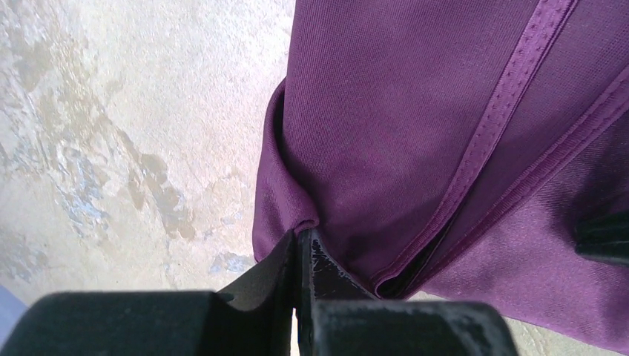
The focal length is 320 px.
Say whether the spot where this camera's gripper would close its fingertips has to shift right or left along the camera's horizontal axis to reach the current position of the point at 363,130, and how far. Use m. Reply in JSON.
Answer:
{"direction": "right", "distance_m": 0.026}

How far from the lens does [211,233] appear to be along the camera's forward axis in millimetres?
188

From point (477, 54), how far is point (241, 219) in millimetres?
134

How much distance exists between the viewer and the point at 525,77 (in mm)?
101

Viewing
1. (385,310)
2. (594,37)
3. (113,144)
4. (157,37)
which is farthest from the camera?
(113,144)

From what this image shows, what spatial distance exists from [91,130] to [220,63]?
4.04 inches

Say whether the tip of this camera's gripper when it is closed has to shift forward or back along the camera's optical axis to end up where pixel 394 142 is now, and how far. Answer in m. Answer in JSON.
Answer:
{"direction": "back", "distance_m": 0.022}

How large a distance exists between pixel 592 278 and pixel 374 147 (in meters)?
0.097

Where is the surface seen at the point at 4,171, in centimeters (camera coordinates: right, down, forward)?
(-23.2, -0.7, 23.3)

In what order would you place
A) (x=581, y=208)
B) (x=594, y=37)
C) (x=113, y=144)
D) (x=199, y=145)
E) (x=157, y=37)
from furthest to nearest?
(x=113, y=144)
(x=199, y=145)
(x=157, y=37)
(x=581, y=208)
(x=594, y=37)

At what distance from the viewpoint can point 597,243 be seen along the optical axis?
0.344 ft

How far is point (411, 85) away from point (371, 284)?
0.297 ft

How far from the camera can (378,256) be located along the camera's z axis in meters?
0.149

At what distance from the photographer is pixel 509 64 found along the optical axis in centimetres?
10.2

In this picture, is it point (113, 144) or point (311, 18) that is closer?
point (311, 18)

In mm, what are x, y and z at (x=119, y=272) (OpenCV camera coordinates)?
(-154, 70, 243)

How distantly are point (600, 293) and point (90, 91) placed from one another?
9.99 inches

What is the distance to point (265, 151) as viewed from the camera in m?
0.135

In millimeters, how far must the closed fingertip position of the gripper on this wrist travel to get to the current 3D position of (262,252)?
25

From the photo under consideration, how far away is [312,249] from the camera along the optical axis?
0.117 metres

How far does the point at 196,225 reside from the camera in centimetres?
18.9

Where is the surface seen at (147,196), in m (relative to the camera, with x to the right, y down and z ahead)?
(-0.104, 0.010, 0.192)

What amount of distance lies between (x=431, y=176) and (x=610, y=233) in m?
0.058

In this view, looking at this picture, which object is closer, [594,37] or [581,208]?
[594,37]

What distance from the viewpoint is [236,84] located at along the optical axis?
13.9 cm

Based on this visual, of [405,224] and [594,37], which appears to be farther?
[405,224]

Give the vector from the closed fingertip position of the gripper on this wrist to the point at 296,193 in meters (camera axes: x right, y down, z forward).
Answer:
(-0.002, -0.019, -0.010)
